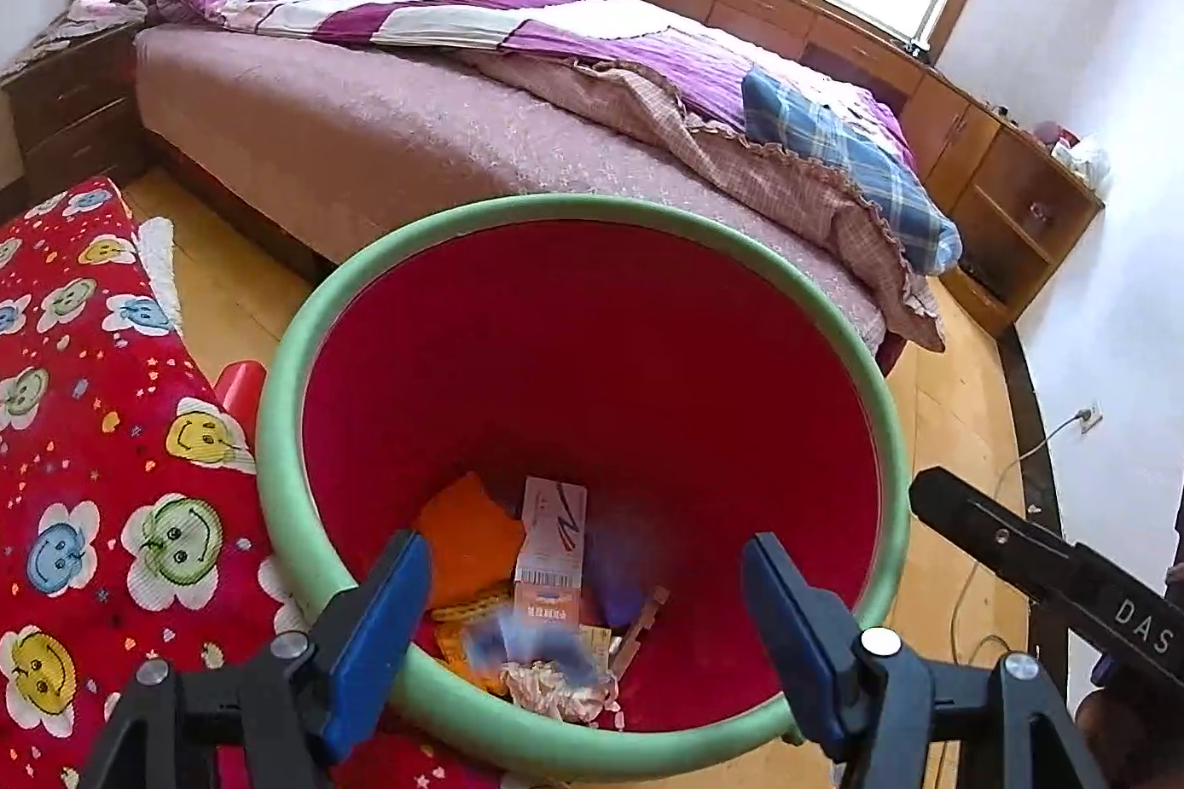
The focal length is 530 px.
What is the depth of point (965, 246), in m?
1.877
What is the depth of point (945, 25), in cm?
175.7
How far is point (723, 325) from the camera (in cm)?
26.8
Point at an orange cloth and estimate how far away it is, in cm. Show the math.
Position in the image: (472, 536)
Endpoints: (438, 494), (486, 588)
Size in the image = √((486 - 438)² + (588 - 494)²) = 106 px
Physical size ≈ 7.2 cm
Distance from the camera = focal length × physical size / size in the image = 530 × 7.2 / 106 = 36.0 cm
